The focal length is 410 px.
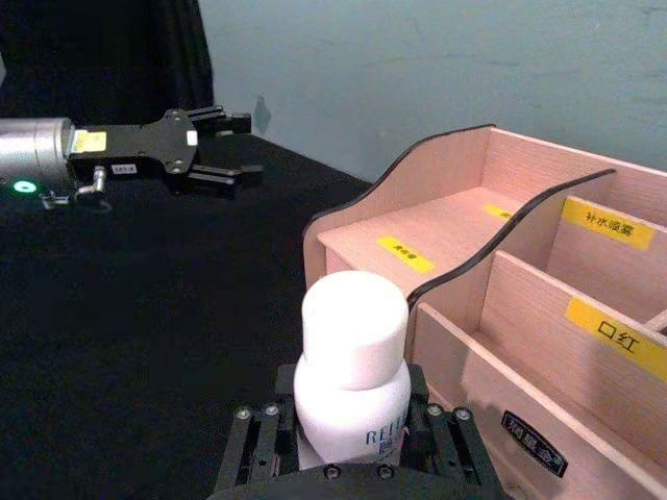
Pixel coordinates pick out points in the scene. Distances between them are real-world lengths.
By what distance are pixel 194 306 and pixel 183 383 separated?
0.09 m

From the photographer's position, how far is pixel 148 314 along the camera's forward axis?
358 mm

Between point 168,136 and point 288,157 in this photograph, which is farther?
point 288,157

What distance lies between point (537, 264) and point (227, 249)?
1.014ft

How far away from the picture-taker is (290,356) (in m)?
0.31

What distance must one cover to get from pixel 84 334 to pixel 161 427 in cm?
12.9

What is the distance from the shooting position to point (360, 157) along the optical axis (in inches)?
24.20

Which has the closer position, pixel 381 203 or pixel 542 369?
pixel 542 369

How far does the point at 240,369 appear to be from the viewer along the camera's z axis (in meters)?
0.30

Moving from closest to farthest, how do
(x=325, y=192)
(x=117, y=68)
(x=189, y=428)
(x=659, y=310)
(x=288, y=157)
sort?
(x=659, y=310)
(x=189, y=428)
(x=325, y=192)
(x=288, y=157)
(x=117, y=68)

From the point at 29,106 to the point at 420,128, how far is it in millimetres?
750

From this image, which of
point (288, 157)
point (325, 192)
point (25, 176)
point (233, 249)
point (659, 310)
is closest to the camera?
point (659, 310)

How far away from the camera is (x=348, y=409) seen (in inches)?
4.98

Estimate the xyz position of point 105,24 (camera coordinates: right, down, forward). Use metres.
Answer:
(-0.438, -0.440, 0.790)

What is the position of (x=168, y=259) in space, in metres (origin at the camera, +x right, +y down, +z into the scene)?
(-0.172, 0.010, 0.434)

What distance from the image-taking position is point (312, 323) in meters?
0.12

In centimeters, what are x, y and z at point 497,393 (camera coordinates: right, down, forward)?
(7.5, 6.5, 18.4)

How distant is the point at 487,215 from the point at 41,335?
1.241 ft

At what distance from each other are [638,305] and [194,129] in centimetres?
34.7

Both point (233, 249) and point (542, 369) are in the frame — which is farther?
point (233, 249)

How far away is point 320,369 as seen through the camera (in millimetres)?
127

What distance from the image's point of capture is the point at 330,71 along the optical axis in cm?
60.1

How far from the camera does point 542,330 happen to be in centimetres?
22.1
